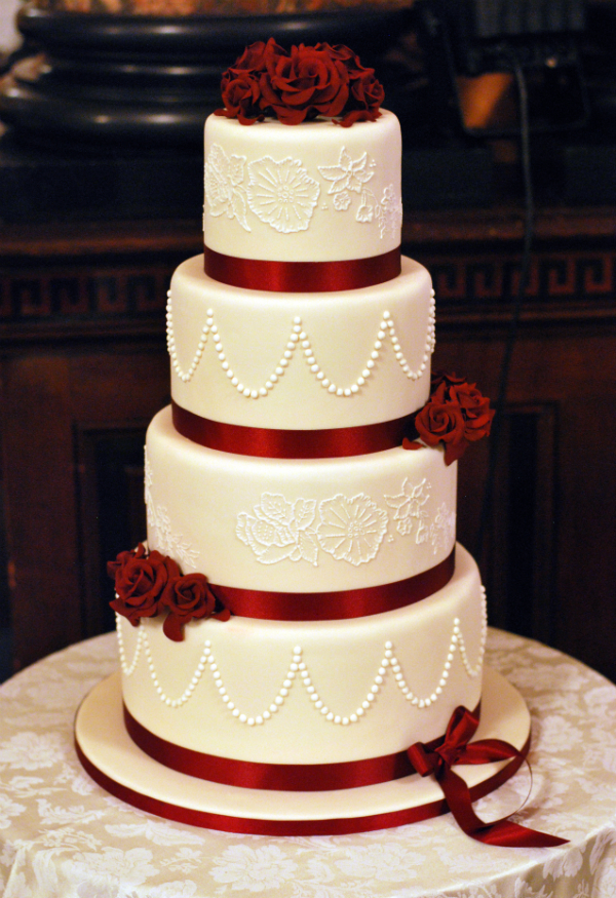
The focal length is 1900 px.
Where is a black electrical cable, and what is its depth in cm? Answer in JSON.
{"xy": [516, 305], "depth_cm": 181.7}
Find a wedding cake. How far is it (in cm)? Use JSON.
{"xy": [299, 491], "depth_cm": 139.4}
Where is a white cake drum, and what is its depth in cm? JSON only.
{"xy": [272, 804], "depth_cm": 142.6}
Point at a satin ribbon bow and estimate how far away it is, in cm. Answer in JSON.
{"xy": [460, 789], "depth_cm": 143.9}
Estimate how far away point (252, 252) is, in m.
1.398
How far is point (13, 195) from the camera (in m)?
1.814
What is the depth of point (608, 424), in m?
1.897
